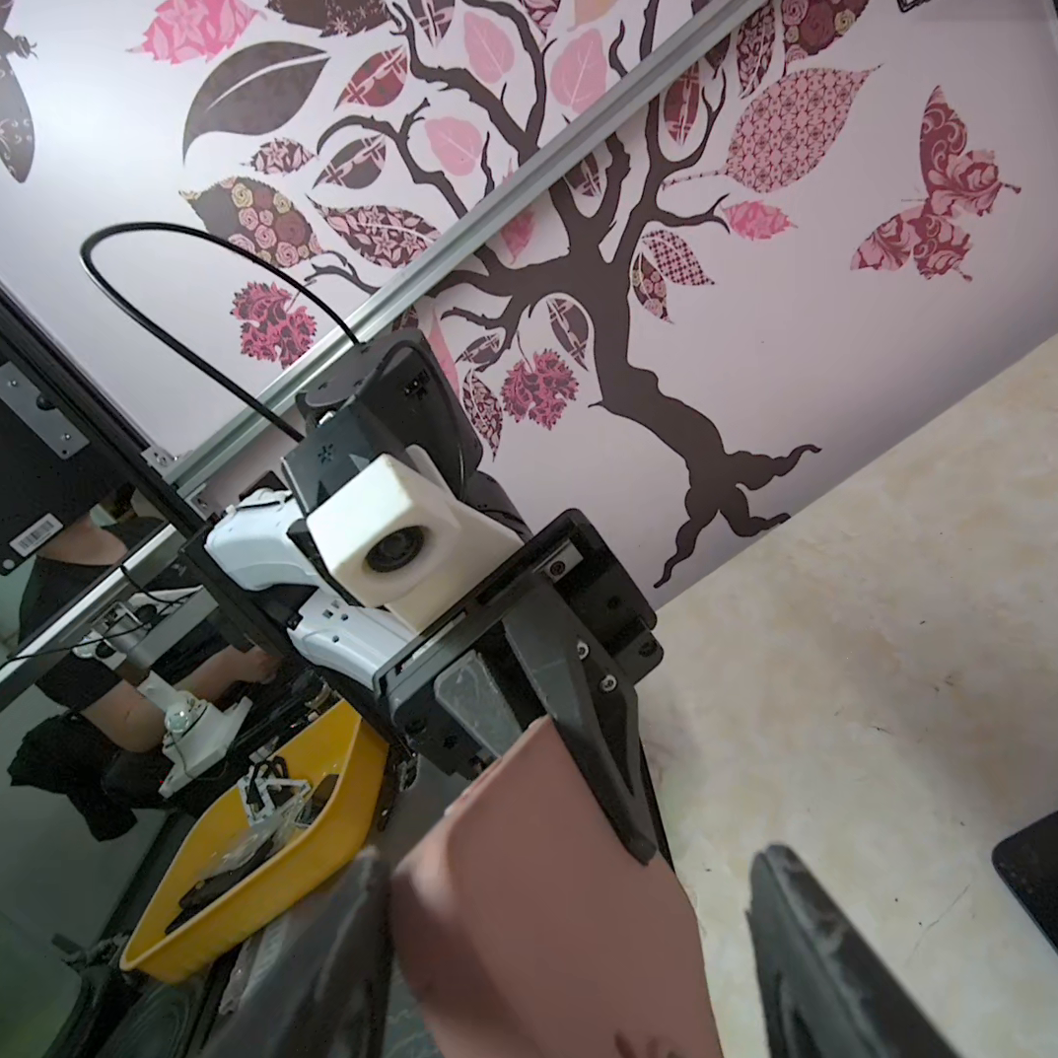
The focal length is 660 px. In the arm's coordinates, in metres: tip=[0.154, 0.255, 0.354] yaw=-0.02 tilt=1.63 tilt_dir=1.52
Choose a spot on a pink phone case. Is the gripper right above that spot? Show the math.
Pink phone case: pixel (548, 945)
Spot straight below the gripper: below the image
Error right in the image ≈ -0.009 m
Error up in the image ≈ 0.002 m
Image right, in the arm's axes = (cos(yaw), sin(yaw)) = (cos(-0.02), sin(-0.02)) = (1.000, -0.020)
Image up, in the arm's axes = (-sin(yaw), cos(yaw)) = (0.020, 1.000)
Move = error right × image right + error up × image up = -0.009 × (1.000, -0.020) + 0.002 × (0.020, 1.000) = (-0.009, 0.002) m
Target = tip + move = (0.154, 0.255) + (-0.009, 0.002) = (0.145, 0.257) m
Distance to move = √((-0.009)² + 0.002²) = 0.009 m
Lined up (within 0.02 m)? 0.009 < 0.02, so yes
